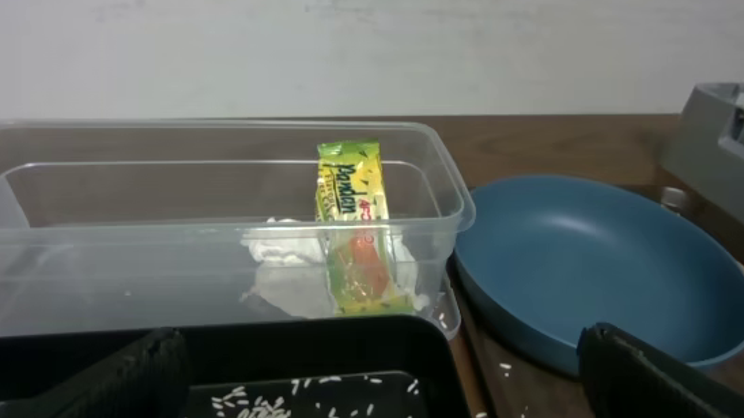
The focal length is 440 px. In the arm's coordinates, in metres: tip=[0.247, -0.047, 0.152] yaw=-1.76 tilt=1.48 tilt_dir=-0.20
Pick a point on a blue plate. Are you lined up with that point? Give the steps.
Blue plate: pixel (578, 258)
Spot straight below the gripper: below the image
Gap right in the image ~ 0.179 m
Gap up in the image ~ 0.226 m
Image right, in the arm's axes = (cos(yaw), sin(yaw)) = (cos(-1.76), sin(-1.76)) = (-0.188, -0.982)
Image up, in the arm's axes = (-sin(yaw), cos(yaw)) = (0.982, -0.188)
Move = gap right * image right + gap up * image up = 0.179 * (-0.188, -0.982) + 0.226 * (0.982, -0.188) = (0.188, -0.218) m
Goal = tip + move = (0.247, -0.047) + (0.188, -0.218) = (0.435, -0.265) m
Length of the move = sqrt(0.188**2 + (-0.218)**2) = 0.288 m
Lined up (within 0.02 m)? 0.288 >= 0.02, so no
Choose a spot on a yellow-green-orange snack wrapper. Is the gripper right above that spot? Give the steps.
Yellow-green-orange snack wrapper: pixel (352, 199)
Spot straight below the gripper: below the image
Gap right in the image ~ -0.013 m
Gap up in the image ~ 0.202 m
Image right, in the arm's axes = (cos(yaw), sin(yaw)) = (cos(-1.76), sin(-1.76)) = (-0.188, -0.982)
Image up, in the arm's axes = (-sin(yaw), cos(yaw)) = (0.982, -0.188)
Move = gap right * image right + gap up * image up = -0.013 * (-0.188, -0.982) + 0.202 * (0.982, -0.188) = (0.201, -0.025) m
Goal = tip + move = (0.247, -0.047) + (0.201, -0.025) = (0.448, -0.072) m
Length of the move = sqrt(0.201**2 + (-0.025)**2) = 0.203 m
Lined up (within 0.02 m)? 0.203 >= 0.02, so no
